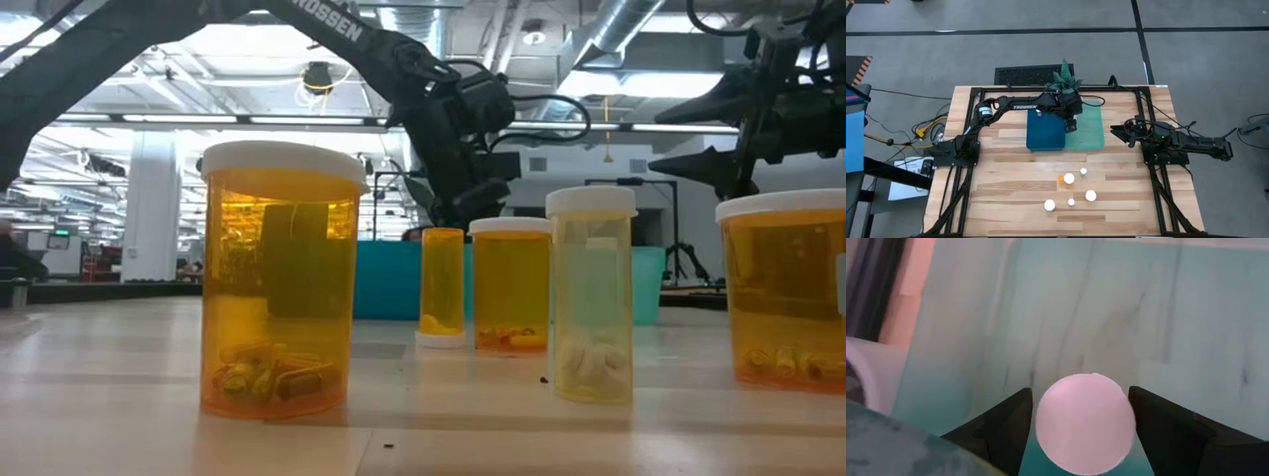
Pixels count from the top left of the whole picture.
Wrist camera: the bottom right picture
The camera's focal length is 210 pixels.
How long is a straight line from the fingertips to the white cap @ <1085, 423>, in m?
0.017 m
